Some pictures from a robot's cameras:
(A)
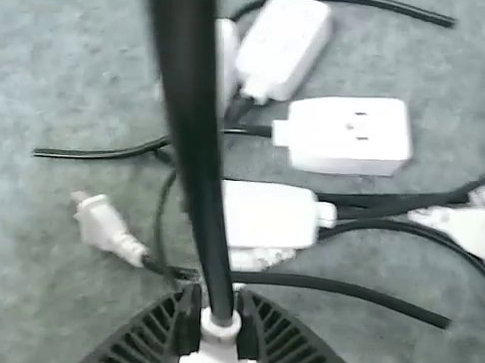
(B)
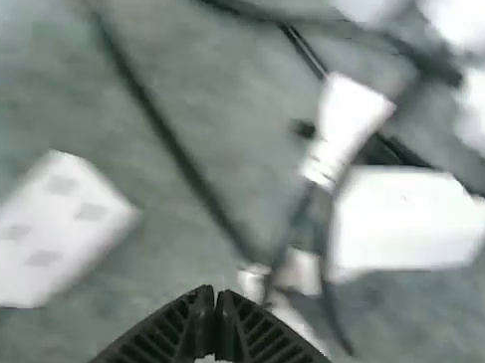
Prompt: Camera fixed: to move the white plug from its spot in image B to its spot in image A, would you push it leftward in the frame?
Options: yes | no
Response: no

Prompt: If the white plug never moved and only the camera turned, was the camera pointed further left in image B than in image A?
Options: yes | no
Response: no

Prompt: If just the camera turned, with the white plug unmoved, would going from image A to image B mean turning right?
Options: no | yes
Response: yes

